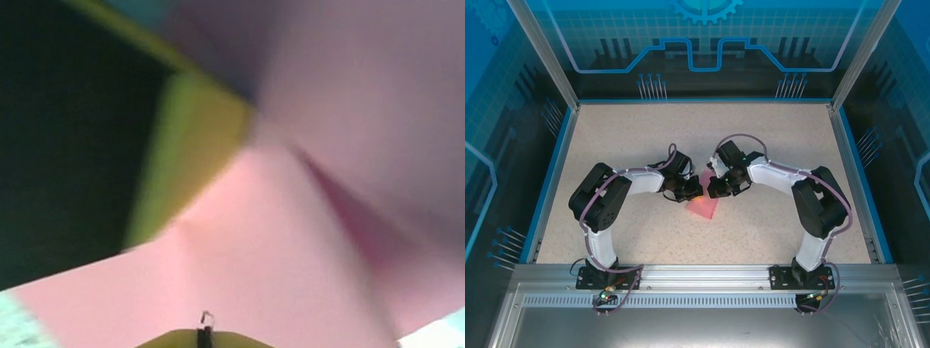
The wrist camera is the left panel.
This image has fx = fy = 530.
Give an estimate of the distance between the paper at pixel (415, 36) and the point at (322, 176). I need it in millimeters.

36 mm

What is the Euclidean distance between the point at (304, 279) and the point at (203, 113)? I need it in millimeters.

55 mm

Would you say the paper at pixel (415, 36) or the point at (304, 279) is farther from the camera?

the point at (304, 279)

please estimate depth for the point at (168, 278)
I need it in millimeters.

150 mm

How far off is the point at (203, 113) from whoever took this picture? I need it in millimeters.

97 mm

